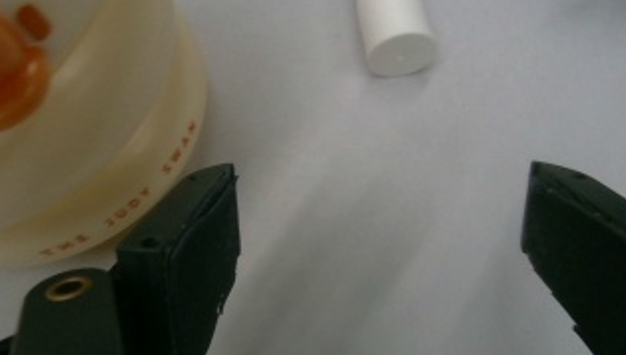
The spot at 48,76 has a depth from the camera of 0.072 meters.
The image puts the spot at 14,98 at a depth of 0.067 meters.
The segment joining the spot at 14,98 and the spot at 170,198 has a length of 0.029 meters.
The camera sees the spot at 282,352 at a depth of 0.129 meters.
